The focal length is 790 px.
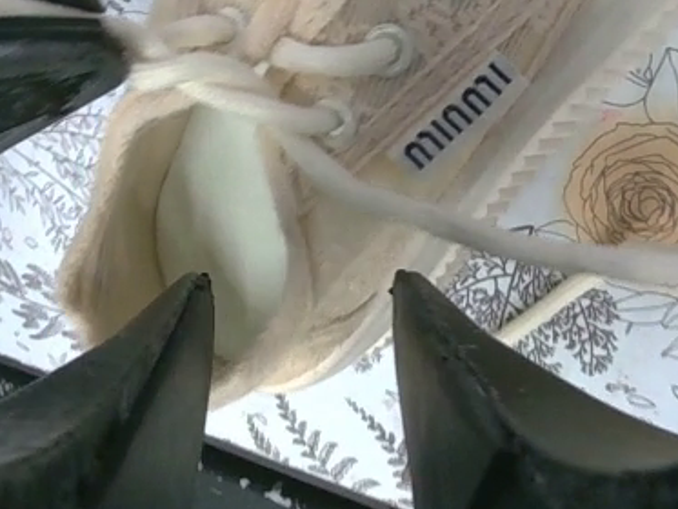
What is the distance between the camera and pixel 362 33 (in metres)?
0.131

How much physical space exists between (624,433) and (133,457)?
50 millimetres

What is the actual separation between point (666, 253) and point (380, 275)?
0.069 m

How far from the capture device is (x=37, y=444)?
71 millimetres

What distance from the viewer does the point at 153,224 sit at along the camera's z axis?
181 mm

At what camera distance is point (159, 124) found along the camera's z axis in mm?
159

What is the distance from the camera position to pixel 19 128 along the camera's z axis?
13.0 centimetres

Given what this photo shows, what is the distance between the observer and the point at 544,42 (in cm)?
12.8

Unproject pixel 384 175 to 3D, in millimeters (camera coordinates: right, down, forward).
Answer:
(8, -14, 135)

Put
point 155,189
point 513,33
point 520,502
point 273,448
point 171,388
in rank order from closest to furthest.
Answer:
point 520,502 → point 171,388 → point 513,33 → point 155,189 → point 273,448

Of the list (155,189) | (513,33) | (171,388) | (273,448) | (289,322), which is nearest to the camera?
(171,388)

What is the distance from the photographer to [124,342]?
108mm

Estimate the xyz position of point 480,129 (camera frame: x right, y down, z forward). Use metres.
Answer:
(0.023, -0.021, 0.130)

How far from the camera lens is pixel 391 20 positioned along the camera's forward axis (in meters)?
0.130

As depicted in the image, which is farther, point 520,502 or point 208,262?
point 208,262

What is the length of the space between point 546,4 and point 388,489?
0.571 feet

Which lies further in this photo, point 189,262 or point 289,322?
point 189,262

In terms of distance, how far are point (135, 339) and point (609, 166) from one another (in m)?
0.121

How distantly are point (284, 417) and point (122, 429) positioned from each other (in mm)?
193

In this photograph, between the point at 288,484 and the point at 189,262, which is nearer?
the point at 189,262

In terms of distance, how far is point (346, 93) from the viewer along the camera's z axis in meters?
0.134

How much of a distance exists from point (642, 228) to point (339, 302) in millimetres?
77

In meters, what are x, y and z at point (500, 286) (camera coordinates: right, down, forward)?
(0.042, 0.008, 0.208)
